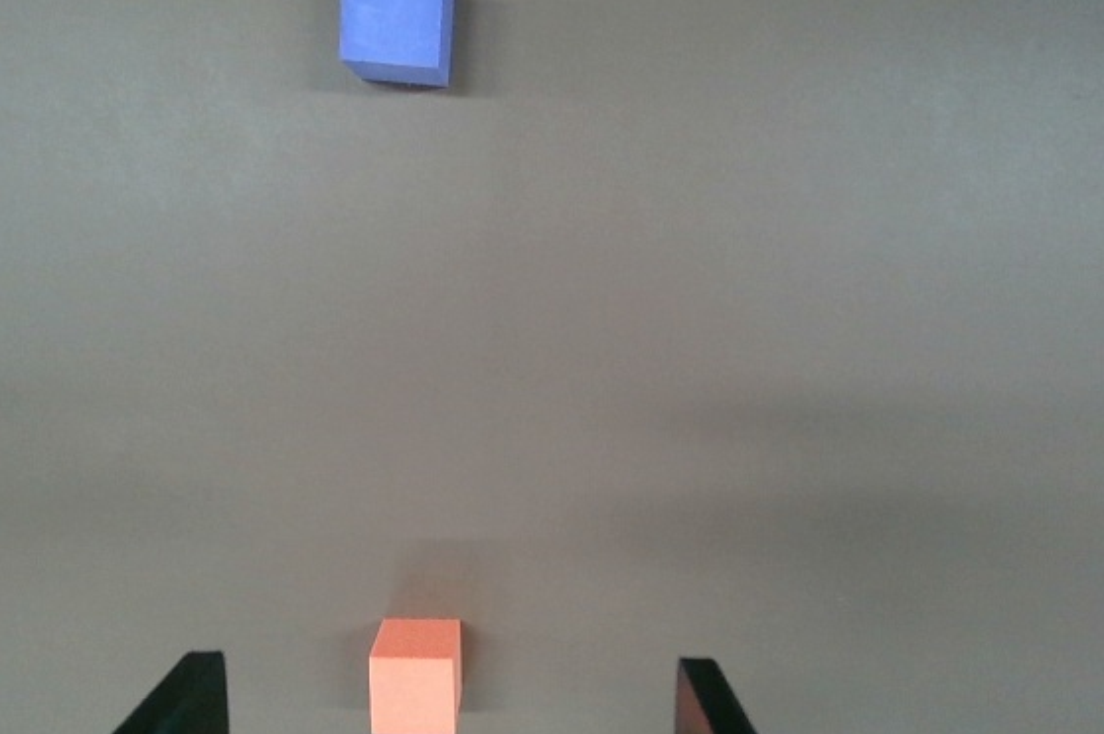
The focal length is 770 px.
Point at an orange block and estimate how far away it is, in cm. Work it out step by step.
Location: (415, 675)
Edge pixels: (370, 677), (461, 677)
Size in the image = 461 − 370 = 91 px
Real size ≈ 6.4 cm
Depth = focal length × real size ÷ size in the image = 770 × 6.4 ÷ 91 = 54.2 cm
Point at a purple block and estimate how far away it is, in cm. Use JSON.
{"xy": [397, 16], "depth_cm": 44.7}
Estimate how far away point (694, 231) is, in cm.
52.8
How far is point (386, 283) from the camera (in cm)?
53.9
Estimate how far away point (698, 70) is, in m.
0.506
